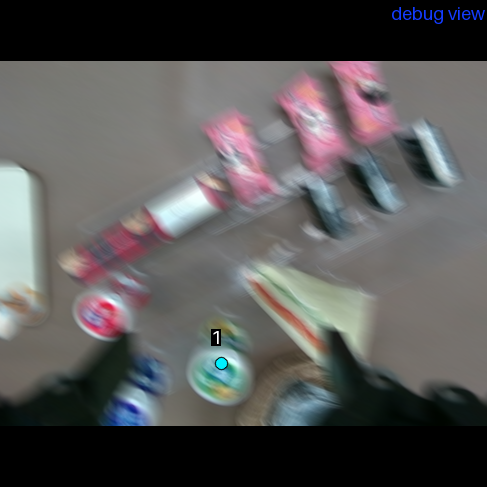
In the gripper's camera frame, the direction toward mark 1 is down.
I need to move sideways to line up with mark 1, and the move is 2 cm to the left.
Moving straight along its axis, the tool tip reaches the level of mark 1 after 17 cm.
